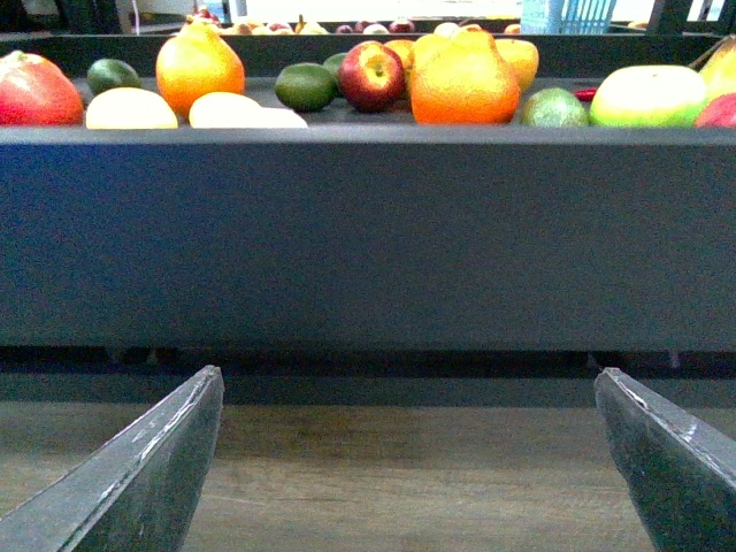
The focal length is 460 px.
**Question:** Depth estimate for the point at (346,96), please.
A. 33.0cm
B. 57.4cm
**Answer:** B

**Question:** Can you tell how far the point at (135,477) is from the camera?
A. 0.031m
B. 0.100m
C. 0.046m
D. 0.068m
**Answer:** D

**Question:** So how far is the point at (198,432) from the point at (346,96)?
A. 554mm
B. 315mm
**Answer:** A

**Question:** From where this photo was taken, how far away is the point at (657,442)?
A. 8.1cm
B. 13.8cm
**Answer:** A

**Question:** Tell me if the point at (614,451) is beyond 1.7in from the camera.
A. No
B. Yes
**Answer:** B

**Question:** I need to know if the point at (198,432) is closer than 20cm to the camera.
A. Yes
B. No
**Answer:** A

